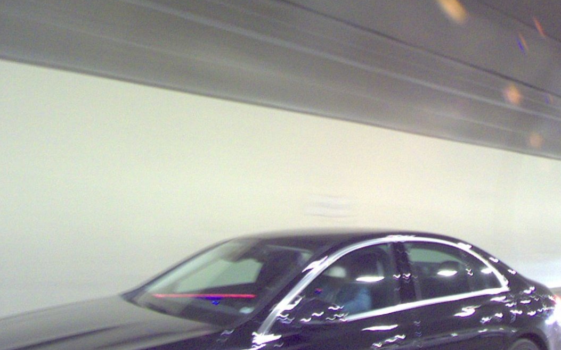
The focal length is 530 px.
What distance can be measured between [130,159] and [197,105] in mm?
1060

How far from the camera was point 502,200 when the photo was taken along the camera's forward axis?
11.1 metres

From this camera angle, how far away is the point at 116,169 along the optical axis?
6519 mm

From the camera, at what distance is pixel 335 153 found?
27.4 feet

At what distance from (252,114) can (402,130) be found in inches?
115

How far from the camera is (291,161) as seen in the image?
25.9 feet

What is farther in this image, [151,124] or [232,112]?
[232,112]

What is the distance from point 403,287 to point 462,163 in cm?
605

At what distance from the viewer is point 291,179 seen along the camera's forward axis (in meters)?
7.93

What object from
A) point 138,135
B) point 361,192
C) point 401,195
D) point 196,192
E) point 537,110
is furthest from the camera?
point 537,110

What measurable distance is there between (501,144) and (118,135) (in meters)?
7.71

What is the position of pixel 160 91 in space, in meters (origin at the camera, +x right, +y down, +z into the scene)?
(-1.43, -0.96, 6.68)

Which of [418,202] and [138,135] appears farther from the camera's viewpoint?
[418,202]

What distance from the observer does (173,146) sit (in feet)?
22.6

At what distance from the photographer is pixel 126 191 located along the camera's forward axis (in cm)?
658

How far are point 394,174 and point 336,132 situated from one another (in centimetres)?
156

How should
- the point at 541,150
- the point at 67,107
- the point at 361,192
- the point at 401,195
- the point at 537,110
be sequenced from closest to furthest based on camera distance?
the point at 67,107, the point at 361,192, the point at 401,195, the point at 537,110, the point at 541,150

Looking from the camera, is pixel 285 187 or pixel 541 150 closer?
pixel 285 187

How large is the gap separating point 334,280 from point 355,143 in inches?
186

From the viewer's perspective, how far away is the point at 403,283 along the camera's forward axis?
4.69 m

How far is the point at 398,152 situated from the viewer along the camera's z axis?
29.9 feet

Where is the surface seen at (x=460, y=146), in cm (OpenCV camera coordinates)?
(345, -55, 995)

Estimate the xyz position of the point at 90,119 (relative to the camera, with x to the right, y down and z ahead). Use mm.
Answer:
(-2129, -587, 6305)
